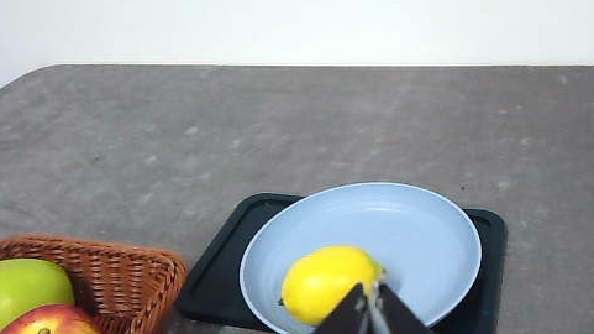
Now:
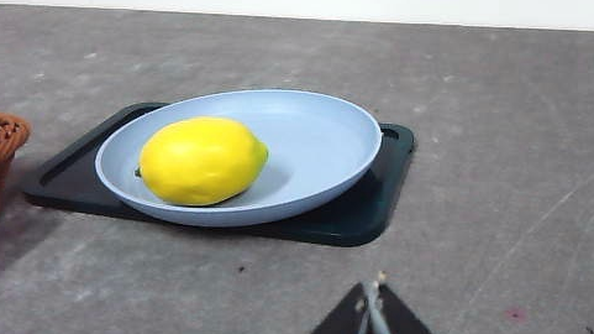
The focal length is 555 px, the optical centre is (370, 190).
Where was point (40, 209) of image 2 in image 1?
[195, 323]
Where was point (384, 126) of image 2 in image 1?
[476, 214]
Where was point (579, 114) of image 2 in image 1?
out of view
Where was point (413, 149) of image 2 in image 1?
[505, 238]
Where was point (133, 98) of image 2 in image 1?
[242, 184]
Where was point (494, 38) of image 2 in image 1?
[565, 82]
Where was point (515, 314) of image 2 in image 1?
out of view
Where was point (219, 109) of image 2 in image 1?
[326, 206]
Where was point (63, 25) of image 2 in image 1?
[157, 91]
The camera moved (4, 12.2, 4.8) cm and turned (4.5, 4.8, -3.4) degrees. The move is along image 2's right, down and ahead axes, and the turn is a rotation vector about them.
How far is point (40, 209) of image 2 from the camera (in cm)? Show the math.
Same point in image 1: (195, 323)
Lens distortion: small
Without the rotation = (195, 323) rotated by (-4.5, -4.8, 3.4) degrees = (128, 362)
Parallax in y = 362 - 209 = 153 px
Pixels from centre = 362 - 190 = 172 px
Depth = (focal length * move down - pixels from centre * move ahead) / parallax = (555 * 12.2 - 172 * 4.8) / 153 = (6771 - 825.6) / 153 = 5945.4 / 153 = 38.9 cm
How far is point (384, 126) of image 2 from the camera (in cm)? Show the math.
Same point in image 1: (476, 214)
Lens distortion: small
Without the rotation = (476, 214) rotated by (-4.5, -4.8, 3.4) degrees = (426, 262)
Parallax in y = 262 - 126 = 136 px
Pixels from centre = 262 - 190 = 72 px
Depth = (focal length * move down - pixels from centre * move ahead) / parallax = (555 * 12.2 - 72 * 4.8) / 136 = (6771 - 345.6) / 136 = 6425.4 / 136 = 47.2 cm
